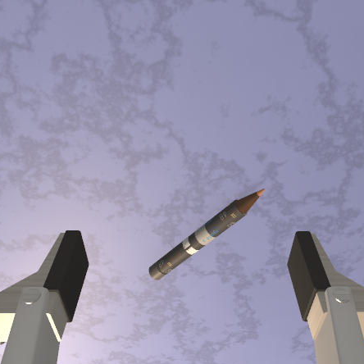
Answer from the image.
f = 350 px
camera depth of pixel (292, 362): 37.0 centimetres
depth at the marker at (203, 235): 24.2 centimetres
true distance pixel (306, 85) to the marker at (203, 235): 11.8 centimetres
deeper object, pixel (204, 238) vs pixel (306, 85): pixel (204, 238)
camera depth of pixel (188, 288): 29.6 centimetres
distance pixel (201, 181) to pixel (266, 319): 17.3 centimetres
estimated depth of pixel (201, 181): 22.8 centimetres
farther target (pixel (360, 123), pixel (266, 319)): pixel (266, 319)
